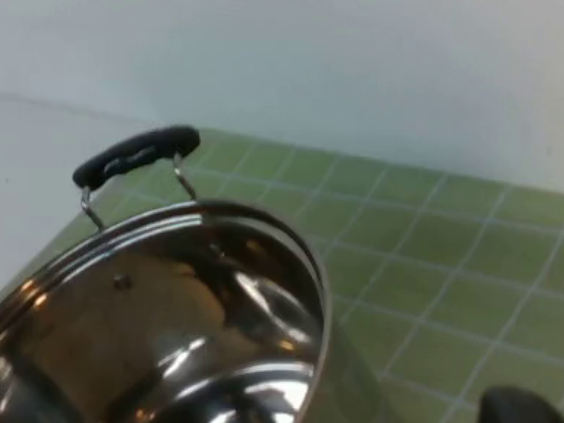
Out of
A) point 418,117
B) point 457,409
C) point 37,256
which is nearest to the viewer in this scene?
point 457,409

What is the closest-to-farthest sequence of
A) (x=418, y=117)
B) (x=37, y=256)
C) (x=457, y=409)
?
1. (x=457, y=409)
2. (x=418, y=117)
3. (x=37, y=256)

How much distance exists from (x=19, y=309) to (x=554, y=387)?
0.274 metres

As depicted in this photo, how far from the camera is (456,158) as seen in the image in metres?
0.576

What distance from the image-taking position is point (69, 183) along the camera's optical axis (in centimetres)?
80.3

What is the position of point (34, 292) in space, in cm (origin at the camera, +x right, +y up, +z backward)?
(-13.3, -4.3, -46.9)

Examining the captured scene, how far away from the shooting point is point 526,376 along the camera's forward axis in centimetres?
45.9

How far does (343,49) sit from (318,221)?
127 millimetres

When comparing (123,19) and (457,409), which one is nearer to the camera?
(457,409)

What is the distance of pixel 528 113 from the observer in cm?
50.6

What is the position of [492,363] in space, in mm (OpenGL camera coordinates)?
(109, -79, -474)

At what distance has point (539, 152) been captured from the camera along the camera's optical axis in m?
0.525

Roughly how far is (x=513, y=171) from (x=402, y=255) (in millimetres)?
83

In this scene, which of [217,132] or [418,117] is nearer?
[418,117]

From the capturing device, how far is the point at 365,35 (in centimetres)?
53.4

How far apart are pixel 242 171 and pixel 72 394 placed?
0.877 feet

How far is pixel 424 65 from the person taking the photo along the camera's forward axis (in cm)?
52.6

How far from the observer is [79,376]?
491 mm

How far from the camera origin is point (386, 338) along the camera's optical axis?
518 mm

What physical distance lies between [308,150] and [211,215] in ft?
0.774

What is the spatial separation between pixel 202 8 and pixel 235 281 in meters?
0.217

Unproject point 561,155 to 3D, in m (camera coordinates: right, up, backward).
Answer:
(0.156, 0.031, -0.516)
